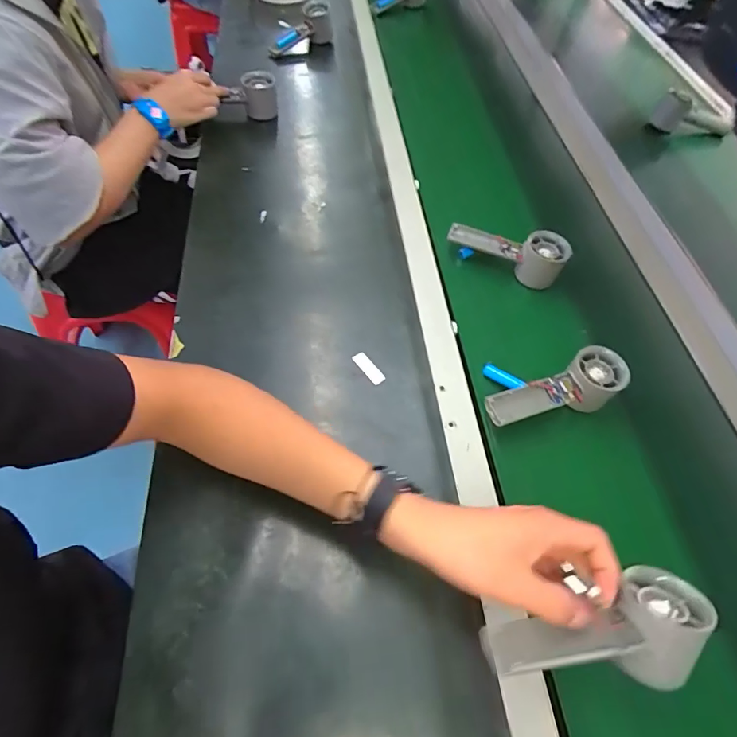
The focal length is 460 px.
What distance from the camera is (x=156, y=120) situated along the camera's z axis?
662mm

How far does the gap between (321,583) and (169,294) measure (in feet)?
2.176

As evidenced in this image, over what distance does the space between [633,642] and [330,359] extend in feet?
1.232

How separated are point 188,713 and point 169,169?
0.876m

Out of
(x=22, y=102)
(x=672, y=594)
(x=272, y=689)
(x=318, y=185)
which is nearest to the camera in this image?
(x=672, y=594)

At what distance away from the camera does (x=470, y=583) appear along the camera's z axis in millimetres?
323

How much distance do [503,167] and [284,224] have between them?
4.278 ft

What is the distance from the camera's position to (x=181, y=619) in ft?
1.261

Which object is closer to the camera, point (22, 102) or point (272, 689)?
point (272, 689)

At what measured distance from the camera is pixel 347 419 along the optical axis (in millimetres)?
499

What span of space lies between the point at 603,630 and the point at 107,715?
0.433m

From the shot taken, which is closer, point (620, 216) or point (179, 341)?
point (179, 341)

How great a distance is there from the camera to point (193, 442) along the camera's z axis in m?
0.405

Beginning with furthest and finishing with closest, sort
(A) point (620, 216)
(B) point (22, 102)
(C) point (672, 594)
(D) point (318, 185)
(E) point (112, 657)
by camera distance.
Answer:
(A) point (620, 216)
(D) point (318, 185)
(B) point (22, 102)
(E) point (112, 657)
(C) point (672, 594)

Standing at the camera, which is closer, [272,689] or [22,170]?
[272,689]

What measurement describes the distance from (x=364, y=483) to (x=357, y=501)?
0.014 metres

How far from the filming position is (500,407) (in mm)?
491

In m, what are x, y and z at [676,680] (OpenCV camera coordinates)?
(0.205, 0.208, 0.304)

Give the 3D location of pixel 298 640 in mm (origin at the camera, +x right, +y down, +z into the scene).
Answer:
(-61, 234, 394)

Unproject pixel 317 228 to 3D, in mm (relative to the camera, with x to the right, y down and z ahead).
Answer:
(-74, -204, 669)

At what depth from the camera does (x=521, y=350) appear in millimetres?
630

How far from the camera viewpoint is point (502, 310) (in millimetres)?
649

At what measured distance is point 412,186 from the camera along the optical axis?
736 millimetres
